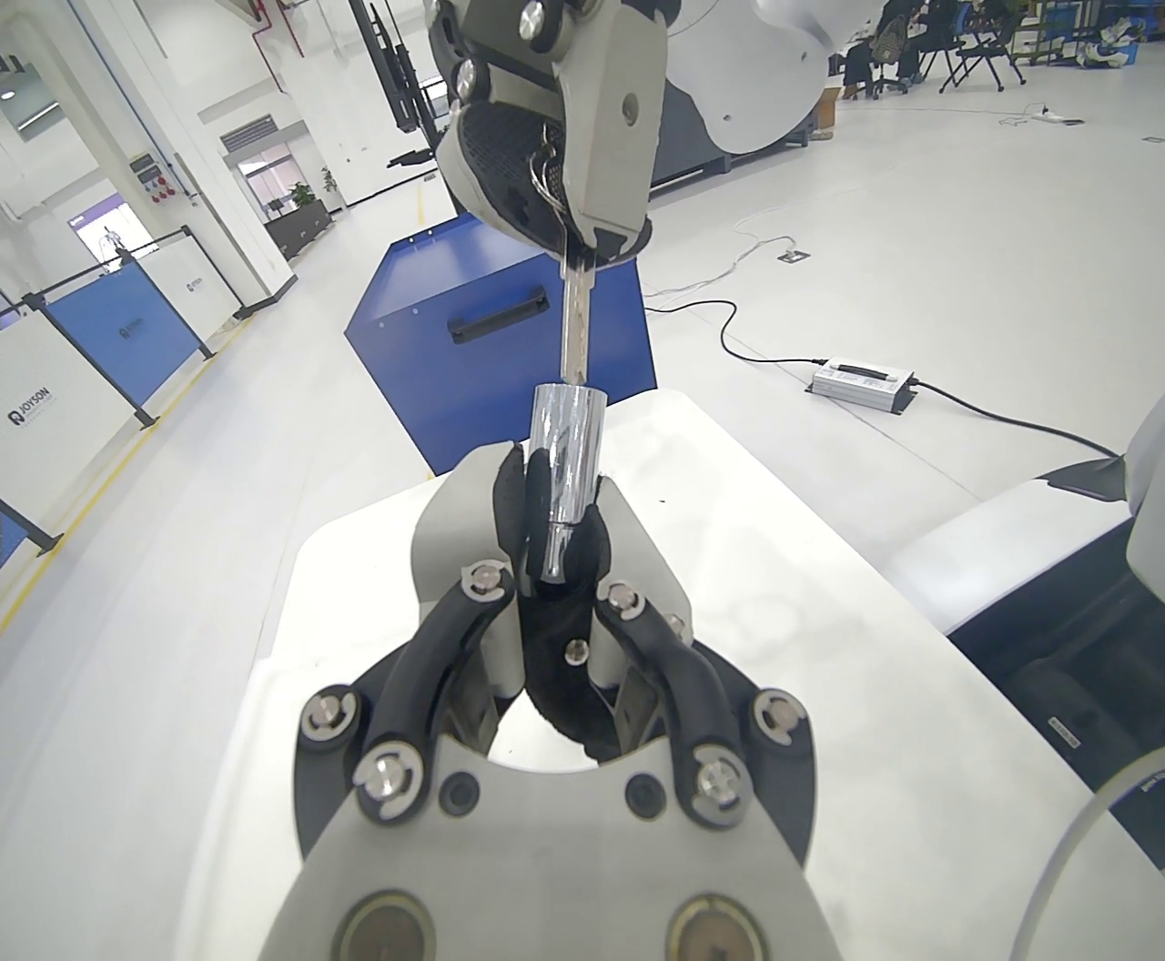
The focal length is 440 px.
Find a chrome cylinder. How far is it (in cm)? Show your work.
Pixel: (568, 411)
Edge pixels: (549, 582), (572, 385)
Span in pixels = sqrt((572 - 549)**2 + (582 - 385)**2) = 198 px
Physical span ~ 5.1 cm
Distance = focal length * physical span / span in pixels = 440 * 5.1 / 198 = 11.3 cm
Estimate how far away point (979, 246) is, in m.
1.80
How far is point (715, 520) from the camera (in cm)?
44.7
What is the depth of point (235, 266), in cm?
496.3
